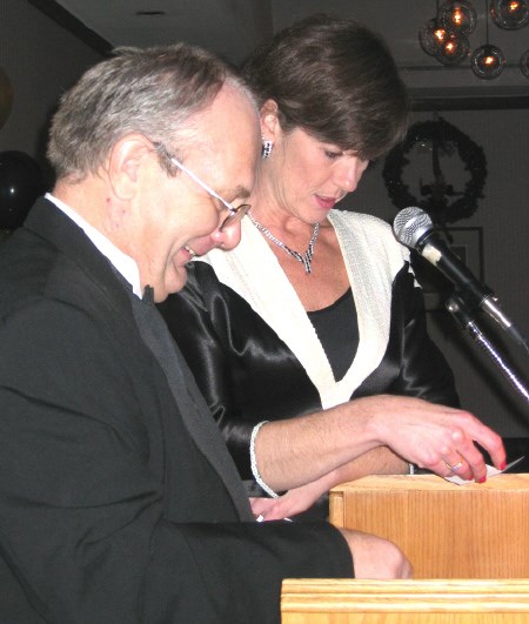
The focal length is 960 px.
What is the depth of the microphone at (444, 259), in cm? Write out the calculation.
Edges: (395, 215), (528, 347)
True span parallel to the image plane ≈ 31.8 cm
Span in pixels = √((528 - 395)² + (347 - 215)²) = 187 px
Depth = focal length × true span / span in pixels = 960 × 31.8 / 187 = 163.3 cm
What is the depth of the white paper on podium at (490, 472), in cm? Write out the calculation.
Edges: (446, 481), (524, 457)
True span parallel to the image plane ≈ 13.7 cm
Span in pixels = √((524 - 446)² + (481 - 457)²) = 82 px
Depth = focal length × true span / span in pixels = 960 × 13.7 / 82 = 160.4 cm
